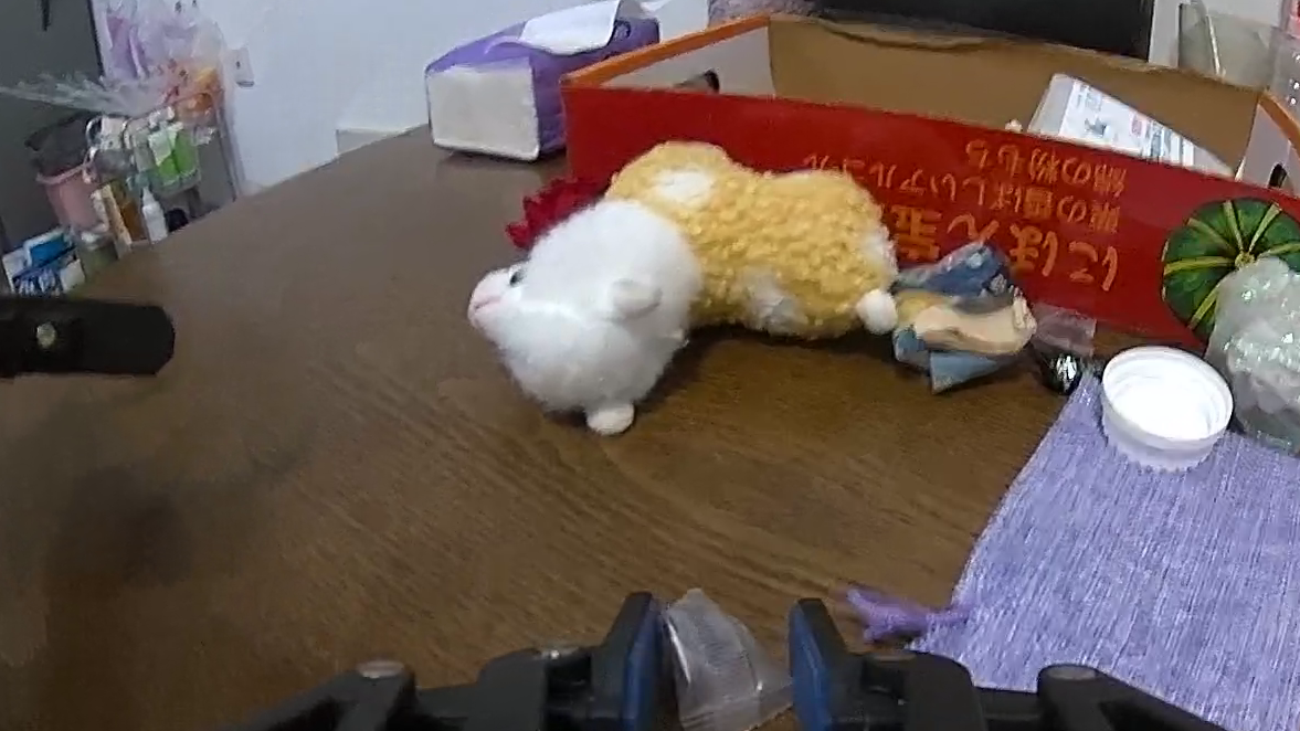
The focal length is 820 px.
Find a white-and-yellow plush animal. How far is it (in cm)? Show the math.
Pixel: (679, 289)
Opposite edges: (491, 343), (874, 202)
Size in pixels = √((874 - 491)² + (343 - 202)²) = 408 px
Real size ≈ 13.0 cm
Distance = focal length × real size / size in pixels = 820 × 13.0 / 408 = 26.1 cm
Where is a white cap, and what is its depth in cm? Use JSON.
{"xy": [1163, 405], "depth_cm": 21.4}
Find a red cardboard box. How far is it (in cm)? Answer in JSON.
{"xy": [942, 179], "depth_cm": 28.6}
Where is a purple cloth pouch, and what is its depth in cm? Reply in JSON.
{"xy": [1152, 576], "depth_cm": 17.9}
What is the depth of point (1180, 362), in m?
0.225
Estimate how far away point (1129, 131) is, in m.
0.271
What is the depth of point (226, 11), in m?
1.314
